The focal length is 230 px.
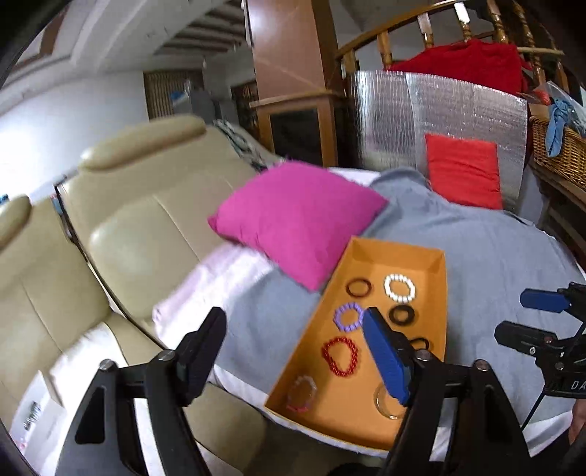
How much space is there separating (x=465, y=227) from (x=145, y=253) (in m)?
0.908

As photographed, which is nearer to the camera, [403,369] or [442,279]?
[403,369]

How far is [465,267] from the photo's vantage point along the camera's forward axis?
40.7 cm

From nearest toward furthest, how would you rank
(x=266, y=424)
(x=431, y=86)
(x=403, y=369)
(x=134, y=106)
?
(x=403, y=369), (x=266, y=424), (x=431, y=86), (x=134, y=106)

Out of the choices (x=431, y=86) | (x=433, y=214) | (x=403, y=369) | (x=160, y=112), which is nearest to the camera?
(x=403, y=369)

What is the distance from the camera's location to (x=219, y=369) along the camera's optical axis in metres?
0.340

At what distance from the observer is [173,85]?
310.1 cm

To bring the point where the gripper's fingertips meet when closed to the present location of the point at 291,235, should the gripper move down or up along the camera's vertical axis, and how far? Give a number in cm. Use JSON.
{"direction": "up", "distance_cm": 6.6}

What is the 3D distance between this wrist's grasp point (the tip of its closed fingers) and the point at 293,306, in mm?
286

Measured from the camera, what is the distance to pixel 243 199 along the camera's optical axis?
1.802 ft

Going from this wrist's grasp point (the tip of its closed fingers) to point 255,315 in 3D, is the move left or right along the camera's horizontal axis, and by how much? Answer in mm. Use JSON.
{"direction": "left", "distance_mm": 69}

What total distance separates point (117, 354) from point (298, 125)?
3.729ft

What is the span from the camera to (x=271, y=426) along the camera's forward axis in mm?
314

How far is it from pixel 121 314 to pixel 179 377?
0.675 m

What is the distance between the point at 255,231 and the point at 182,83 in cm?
489.4

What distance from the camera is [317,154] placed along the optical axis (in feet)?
3.383

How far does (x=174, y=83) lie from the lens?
3100 mm

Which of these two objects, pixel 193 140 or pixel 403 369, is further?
pixel 193 140

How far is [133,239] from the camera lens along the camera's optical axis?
0.460 m

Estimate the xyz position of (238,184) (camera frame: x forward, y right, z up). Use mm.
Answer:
(721, -183, 225)

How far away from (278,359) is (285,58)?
1.201m

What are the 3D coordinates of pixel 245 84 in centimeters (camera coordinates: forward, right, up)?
(392.4, -105.6, 373.2)

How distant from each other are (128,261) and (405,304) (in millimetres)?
610

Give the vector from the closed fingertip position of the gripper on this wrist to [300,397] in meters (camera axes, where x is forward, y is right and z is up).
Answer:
(0.135, 0.010, -0.168)

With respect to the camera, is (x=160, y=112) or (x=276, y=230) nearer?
(x=276, y=230)

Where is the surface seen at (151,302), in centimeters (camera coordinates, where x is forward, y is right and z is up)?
(45.7, -34.2, -12.3)

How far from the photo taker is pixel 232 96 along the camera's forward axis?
13.879ft
